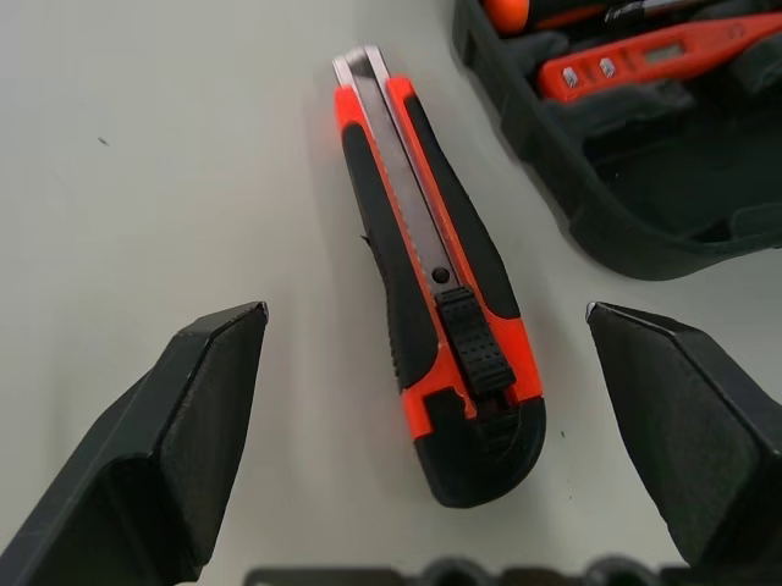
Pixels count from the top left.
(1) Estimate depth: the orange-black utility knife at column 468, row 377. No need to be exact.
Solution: 5 in.
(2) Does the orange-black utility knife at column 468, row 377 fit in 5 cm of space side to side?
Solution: Yep.
